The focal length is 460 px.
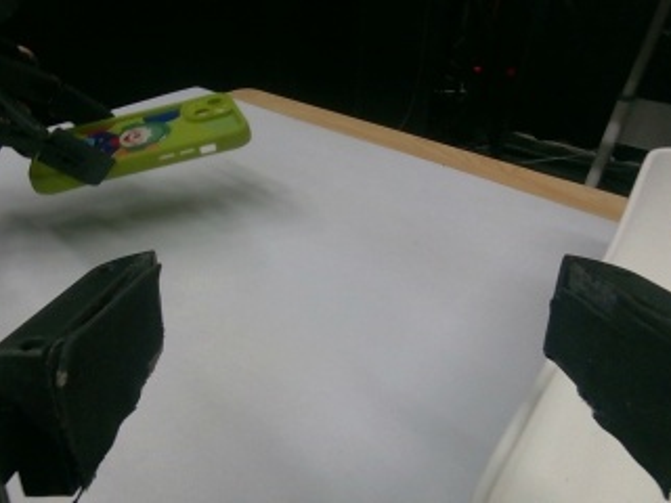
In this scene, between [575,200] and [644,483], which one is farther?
[575,200]

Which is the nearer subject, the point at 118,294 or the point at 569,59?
the point at 118,294

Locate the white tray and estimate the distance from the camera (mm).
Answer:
[669, 198], 277 mm

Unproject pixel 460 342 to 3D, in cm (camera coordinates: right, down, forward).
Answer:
(7.2, 5.3, 27.0)

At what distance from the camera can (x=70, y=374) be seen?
0.06 meters

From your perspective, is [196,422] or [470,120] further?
[470,120]

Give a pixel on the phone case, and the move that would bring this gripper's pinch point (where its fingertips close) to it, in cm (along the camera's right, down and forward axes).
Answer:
(162,128), offset (-12.9, -9.9, 21.4)

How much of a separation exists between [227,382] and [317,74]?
1452mm

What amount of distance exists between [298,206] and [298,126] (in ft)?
0.61

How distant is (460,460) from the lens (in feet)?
0.69

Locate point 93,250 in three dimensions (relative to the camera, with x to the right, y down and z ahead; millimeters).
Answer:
(-180, -1, 325)

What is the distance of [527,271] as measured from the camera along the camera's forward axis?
32.9cm

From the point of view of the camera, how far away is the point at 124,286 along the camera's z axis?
3.05 inches

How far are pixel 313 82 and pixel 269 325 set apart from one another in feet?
4.70

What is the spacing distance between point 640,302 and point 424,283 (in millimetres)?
237

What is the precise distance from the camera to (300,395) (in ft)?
0.77

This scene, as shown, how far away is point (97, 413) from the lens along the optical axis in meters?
0.07

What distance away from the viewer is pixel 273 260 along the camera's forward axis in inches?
12.84

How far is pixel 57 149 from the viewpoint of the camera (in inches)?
10.26
